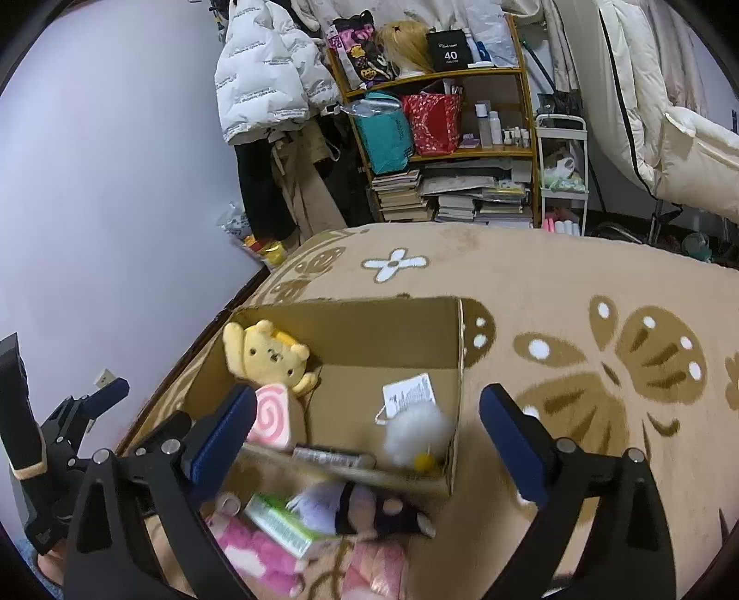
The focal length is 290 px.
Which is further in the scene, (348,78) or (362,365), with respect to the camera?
(348,78)

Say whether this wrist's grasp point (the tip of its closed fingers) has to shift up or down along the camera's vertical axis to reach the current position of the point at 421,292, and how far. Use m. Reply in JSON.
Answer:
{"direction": "up", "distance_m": 0.056}

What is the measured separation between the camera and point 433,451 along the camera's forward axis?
20.4 centimetres

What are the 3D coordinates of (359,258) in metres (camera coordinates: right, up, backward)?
(-0.016, 0.087, -0.516)

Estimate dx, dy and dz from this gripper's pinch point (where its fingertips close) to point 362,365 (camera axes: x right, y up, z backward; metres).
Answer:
(-0.008, -0.033, -0.202)

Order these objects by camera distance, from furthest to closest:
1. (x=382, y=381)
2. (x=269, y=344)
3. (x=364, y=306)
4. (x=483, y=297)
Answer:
(x=483, y=297) > (x=382, y=381) > (x=269, y=344) > (x=364, y=306)

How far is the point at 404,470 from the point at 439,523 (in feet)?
0.205

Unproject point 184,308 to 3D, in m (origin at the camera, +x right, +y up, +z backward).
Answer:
(-0.803, -0.007, -1.055)

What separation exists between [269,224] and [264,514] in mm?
1101

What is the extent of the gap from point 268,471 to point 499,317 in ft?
1.085

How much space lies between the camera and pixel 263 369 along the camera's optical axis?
277mm

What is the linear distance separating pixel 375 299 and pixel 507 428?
17.8cm

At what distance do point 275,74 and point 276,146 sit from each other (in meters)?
0.327

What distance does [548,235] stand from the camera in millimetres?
433

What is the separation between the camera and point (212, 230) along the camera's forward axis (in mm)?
1106

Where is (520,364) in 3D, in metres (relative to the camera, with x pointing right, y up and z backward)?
(0.166, -0.064, -0.276)

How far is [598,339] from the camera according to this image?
25.9 centimetres

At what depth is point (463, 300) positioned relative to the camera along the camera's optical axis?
369mm

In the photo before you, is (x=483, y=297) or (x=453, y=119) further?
(x=453, y=119)

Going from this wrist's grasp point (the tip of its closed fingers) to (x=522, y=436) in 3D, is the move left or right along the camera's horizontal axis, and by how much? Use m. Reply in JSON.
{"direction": "right", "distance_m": 0.046}

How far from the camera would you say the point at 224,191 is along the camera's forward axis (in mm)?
1109

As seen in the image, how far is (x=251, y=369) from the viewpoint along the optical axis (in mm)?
274

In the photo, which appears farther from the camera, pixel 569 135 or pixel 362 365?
pixel 569 135

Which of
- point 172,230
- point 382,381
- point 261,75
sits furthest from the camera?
point 172,230

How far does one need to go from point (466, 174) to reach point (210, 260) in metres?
1.160

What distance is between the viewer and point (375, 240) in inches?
22.11

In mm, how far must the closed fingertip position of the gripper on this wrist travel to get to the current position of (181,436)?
133
